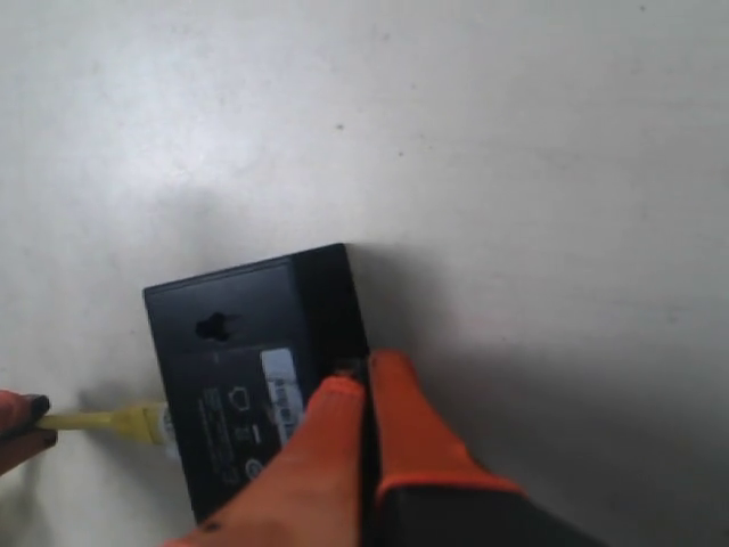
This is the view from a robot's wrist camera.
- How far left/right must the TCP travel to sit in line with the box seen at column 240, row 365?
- Roughly 29 mm to the left.
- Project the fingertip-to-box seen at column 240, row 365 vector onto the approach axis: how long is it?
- It's 10 mm.
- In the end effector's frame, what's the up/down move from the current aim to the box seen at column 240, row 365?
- Nudge it 4 mm up.
